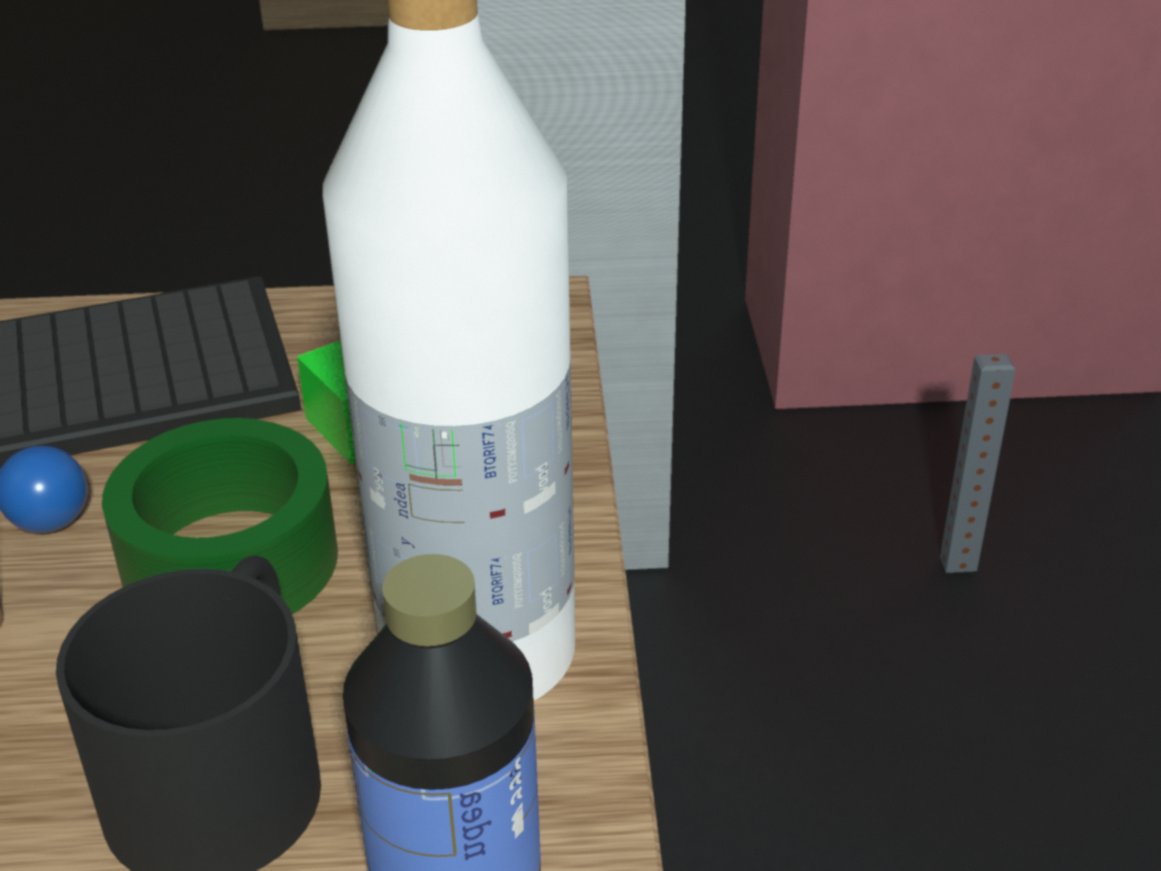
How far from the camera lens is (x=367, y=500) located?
618 millimetres

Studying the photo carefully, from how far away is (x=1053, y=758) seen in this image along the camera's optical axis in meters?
1.79

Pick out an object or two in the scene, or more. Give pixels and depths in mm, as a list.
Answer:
- mug [184,677]: 641 mm
- bottle [442,731]: 502 mm

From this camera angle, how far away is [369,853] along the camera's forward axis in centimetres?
55.7

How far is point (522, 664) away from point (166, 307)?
0.45 metres

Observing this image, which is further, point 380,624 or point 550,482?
point 380,624

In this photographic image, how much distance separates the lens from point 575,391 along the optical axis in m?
0.85

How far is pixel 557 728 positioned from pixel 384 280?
22.2 cm

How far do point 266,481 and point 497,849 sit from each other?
0.28 meters

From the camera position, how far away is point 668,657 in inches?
75.98

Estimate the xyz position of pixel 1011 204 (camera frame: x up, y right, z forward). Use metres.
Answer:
(0.323, 0.603, 2.156)

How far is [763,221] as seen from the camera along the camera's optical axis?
237.3 cm

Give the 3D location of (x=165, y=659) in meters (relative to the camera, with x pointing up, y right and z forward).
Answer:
(-0.092, -0.170, 0.631)

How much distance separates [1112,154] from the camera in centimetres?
211.8

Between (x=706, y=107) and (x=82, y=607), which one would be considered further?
(x=706, y=107)

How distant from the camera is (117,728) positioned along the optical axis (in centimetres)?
54.5

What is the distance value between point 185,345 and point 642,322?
3.305ft

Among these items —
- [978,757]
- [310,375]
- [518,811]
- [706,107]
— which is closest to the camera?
[518,811]
